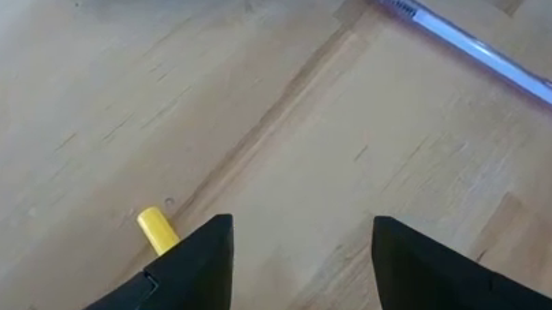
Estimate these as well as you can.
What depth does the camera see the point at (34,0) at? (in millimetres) around 192 millimetres
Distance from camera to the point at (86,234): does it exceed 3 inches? yes
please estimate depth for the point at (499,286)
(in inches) around 2.8 inches
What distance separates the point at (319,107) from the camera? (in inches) around 7.6 inches
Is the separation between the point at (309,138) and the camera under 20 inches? yes
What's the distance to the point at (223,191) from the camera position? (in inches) around 6.9 inches
